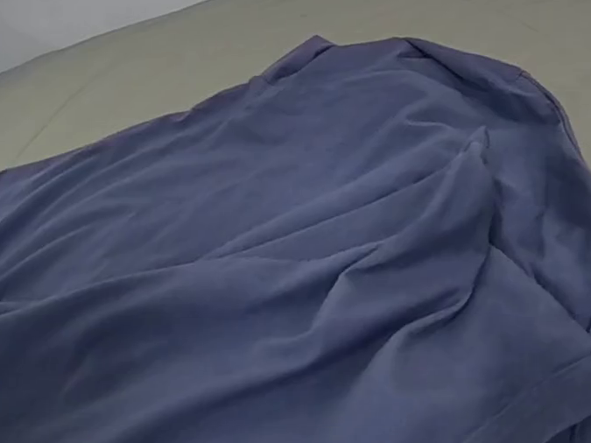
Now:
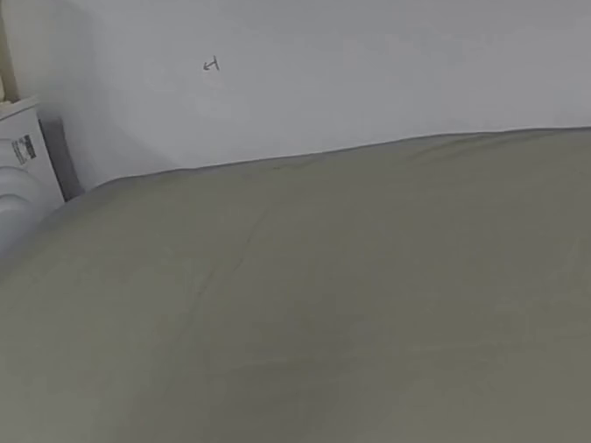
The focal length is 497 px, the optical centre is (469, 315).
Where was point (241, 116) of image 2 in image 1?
out of view
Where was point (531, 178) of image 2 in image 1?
[383, 5]
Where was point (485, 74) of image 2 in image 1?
out of view
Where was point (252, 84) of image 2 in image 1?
out of view
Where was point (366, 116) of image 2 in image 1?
out of view
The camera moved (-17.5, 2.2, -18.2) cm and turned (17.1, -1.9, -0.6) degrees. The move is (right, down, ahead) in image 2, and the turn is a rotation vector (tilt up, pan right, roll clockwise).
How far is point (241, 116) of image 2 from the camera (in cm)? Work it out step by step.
Same point in image 1: out of view, so can't triangulate
Depth by eye ≈ 115.0 cm
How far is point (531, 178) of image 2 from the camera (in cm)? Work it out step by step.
Same point in image 1: (383, 5)
Lens distortion: too large to triangulate
Depth by eye ≈ 75.6 cm
